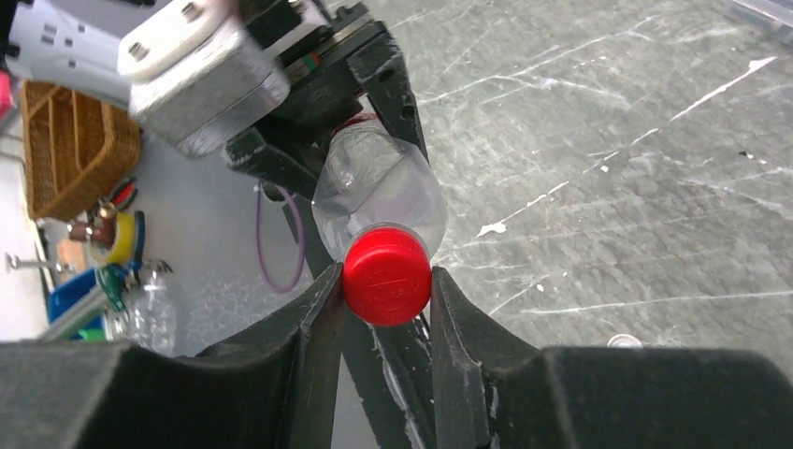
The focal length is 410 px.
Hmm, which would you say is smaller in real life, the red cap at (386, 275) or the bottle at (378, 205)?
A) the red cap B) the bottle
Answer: A) the red cap
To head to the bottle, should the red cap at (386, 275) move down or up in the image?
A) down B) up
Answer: B) up
